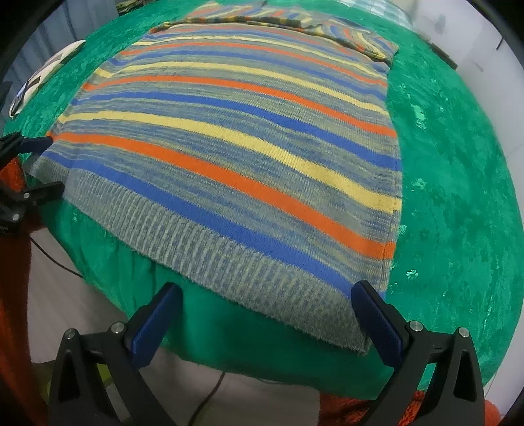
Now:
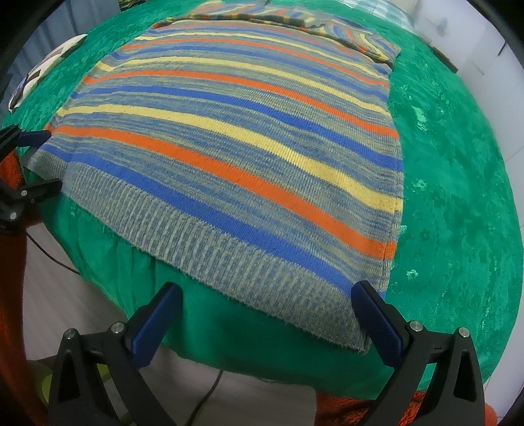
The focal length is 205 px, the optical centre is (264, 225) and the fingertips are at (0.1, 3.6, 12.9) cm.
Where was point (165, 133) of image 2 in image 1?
[164, 139]
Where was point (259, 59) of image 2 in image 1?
[256, 61]
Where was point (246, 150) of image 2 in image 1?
[243, 154]
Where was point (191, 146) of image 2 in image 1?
[188, 151]
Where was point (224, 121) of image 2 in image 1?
[221, 125]
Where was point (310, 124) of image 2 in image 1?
[307, 126]
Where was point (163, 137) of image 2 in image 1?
[162, 143]
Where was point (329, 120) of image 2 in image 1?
[326, 121]
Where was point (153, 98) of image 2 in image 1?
[152, 104]
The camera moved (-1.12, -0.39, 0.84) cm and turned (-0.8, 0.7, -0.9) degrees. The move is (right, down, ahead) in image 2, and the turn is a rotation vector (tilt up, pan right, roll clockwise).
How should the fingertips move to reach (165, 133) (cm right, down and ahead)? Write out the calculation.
Same point in image 1: (164, 139)
Lens distortion: too large to triangulate
Estimated depth ≈ 11.3 cm
Right of the camera ≈ -6.4 cm
Down from the camera ≈ -6.0 cm
Offset = (right, down, depth) − fingertips = (-6.4, -6.0, 11.3) − (0.1, 3.6, 12.9) = (-6.5, -9.6, -1.6) cm
Would closing now pinch that exact spot? no
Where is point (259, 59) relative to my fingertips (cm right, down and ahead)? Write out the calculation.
Same point in image 1: (256, 61)
Lens distortion: too large to triangulate
Estimated depth ≈ 15.3 cm
Right of the camera ≈ -0.5 cm
Down from the camera ≈ -16.4 cm
Offset = (right, down, depth) − fingertips = (-0.5, -16.4, 15.3) − (0.1, 3.6, 12.9) = (-0.6, -20.0, 2.4) cm
Would closing now pinch that exact spot? no
